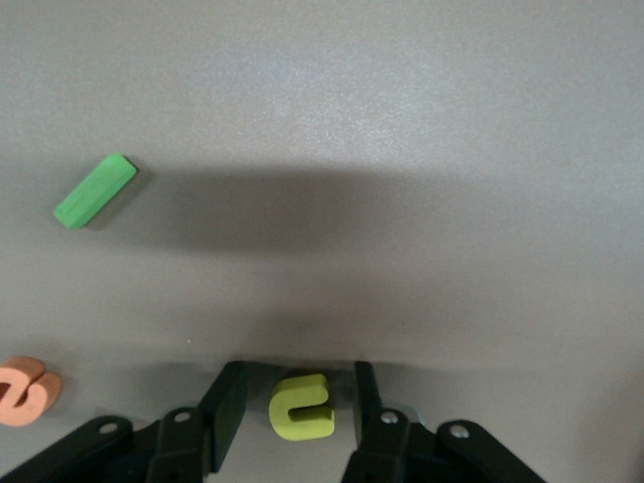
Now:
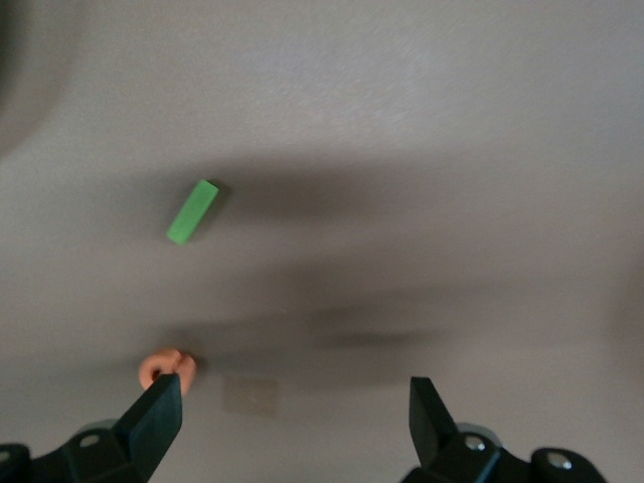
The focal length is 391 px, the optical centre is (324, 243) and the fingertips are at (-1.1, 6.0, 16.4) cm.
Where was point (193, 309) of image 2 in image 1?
[73, 314]
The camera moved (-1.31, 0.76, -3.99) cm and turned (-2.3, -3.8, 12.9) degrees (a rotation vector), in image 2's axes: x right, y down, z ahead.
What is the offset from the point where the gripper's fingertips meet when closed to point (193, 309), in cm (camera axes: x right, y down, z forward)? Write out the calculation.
Match in image 1: (73, 314)
Lens distortion: small
With the camera's turn undone = (73, 314) rotated by (2.3, 3.8, -12.9) degrees = (129, 344)
Shift in x = 129 − 193 = -64 px
Pixels from centre = 129 − 324 = -195 px
Depth = (focal length × move right − pixels from centre × move ahead) ÷ shift = (391 × (-1.31) − (-195) × (-3.99)) ÷ (-64) = (-512.21 − 778.05) ÷ (-64) = -1290.26 ÷ (-64) = 20.2 cm
Right of the camera = (x − centre x) × depth ÷ focal length = (193 − 324) × 20.2 ÷ 391 = -6.8 cm
Down from the camera = (y − centre y) × depth ÷ focal length = (309 − 243) × 20.2 ÷ 391 = 3.4 cm
Offset = (right, down, depth) − fingertips = (-6.8, 3.4, 20.2) − (-1.1, 6.0, 16.4) = (-5.7, -2.6, 3.8) cm
Between the fingers? no
